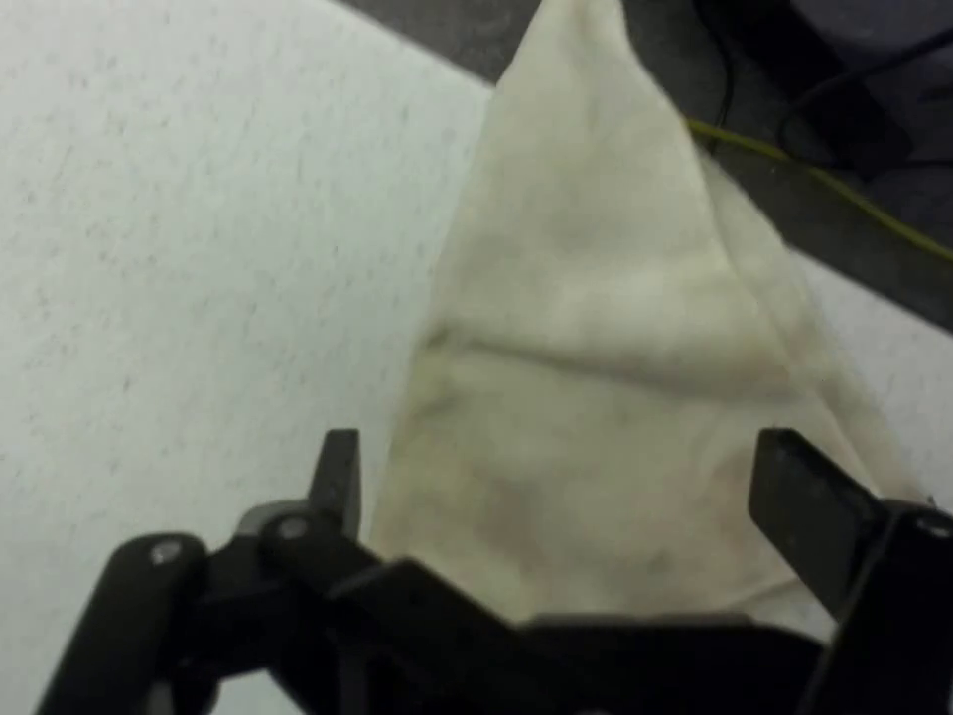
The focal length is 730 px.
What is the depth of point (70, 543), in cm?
34.8
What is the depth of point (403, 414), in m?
0.301
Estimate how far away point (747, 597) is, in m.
0.295
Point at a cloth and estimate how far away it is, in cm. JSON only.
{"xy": [622, 346], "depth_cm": 28.2}
